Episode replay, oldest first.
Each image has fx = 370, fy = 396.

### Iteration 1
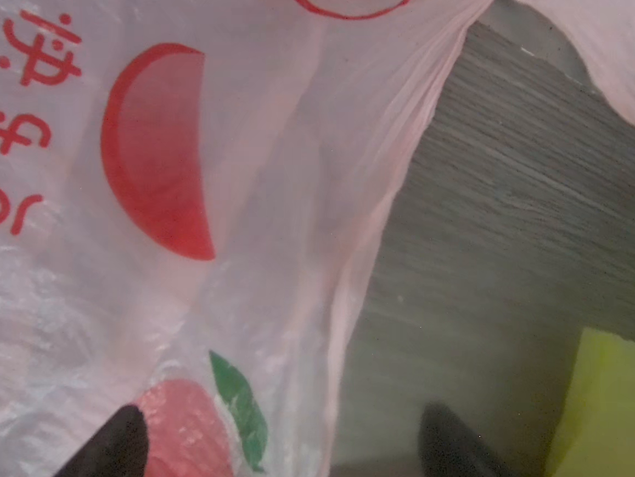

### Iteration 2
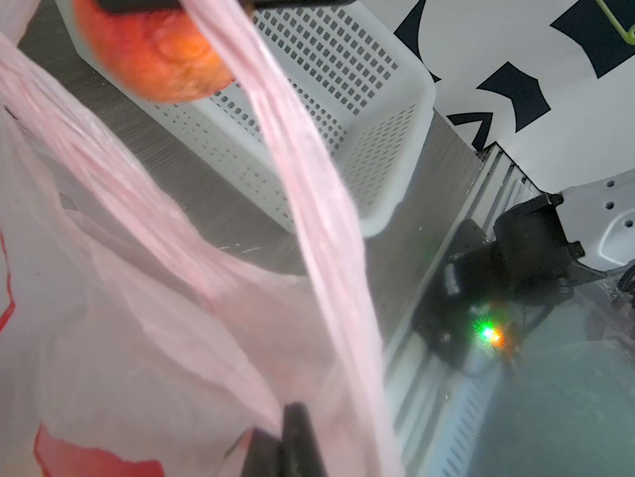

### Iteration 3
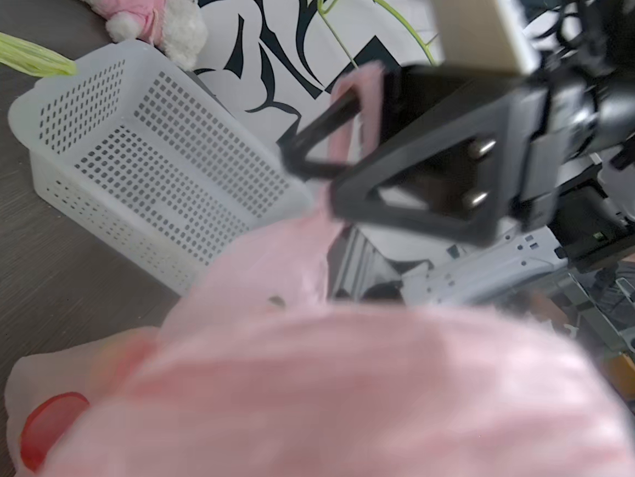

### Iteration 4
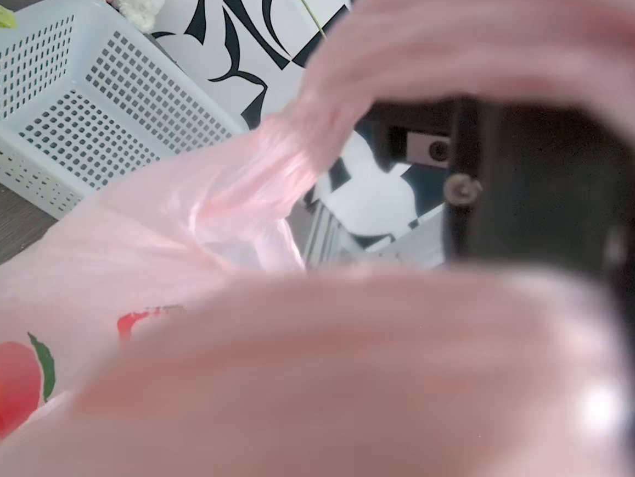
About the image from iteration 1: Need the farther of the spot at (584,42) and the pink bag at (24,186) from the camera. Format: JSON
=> {"estimate": "spot at (584,42)"}
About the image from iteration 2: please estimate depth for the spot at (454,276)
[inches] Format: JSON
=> {"estimate_in": 18.1}
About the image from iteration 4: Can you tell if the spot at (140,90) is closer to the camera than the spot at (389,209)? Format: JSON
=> {"estimate": true}
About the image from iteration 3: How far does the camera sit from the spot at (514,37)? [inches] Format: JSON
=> {"estimate_in": 5.8}
